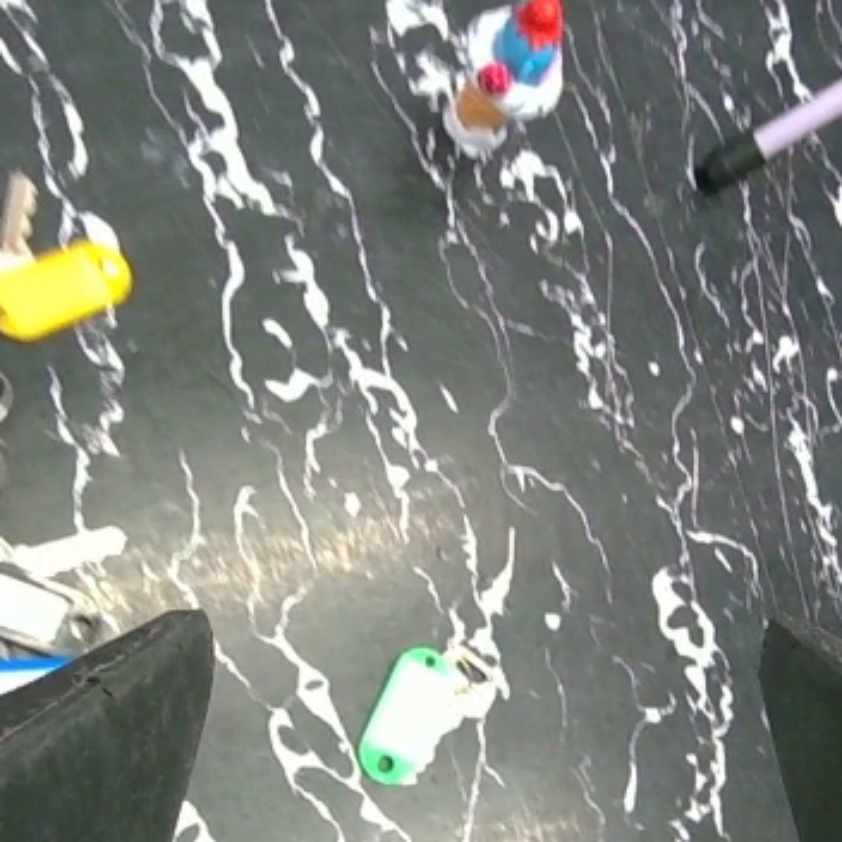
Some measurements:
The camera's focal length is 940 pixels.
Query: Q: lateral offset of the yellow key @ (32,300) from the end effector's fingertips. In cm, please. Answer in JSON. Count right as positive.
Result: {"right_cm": -14.8}
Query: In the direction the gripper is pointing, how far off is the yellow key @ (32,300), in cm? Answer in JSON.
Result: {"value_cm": 16.4}
